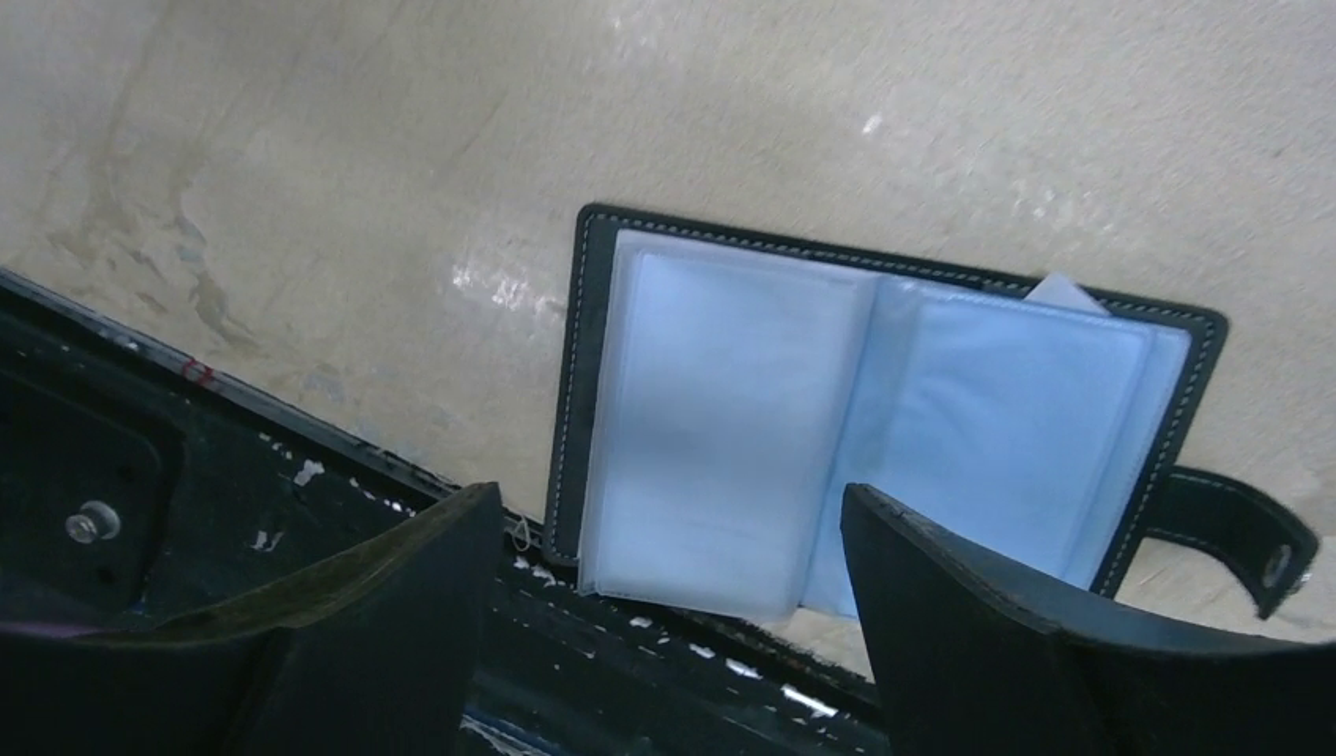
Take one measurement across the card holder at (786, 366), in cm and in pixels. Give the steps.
Physical size ≈ 16.4 cm
Edge pixels: (562, 393), (1183, 498)
Size in the image = √((1183 − 562)² + (498 − 393)²) = 630 px
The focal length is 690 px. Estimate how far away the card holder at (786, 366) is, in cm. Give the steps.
Depth = focal length × physical size ÷ size in the image = 690 × 16.4 ÷ 630 = 18.0 cm
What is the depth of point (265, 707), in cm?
6.3
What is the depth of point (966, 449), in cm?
17.2
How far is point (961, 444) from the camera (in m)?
0.171
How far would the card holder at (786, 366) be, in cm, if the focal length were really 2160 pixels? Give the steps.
Depth = focal length × physical size ÷ size in the image = 2160 × 16.4 ÷ 630 = 56.2 cm
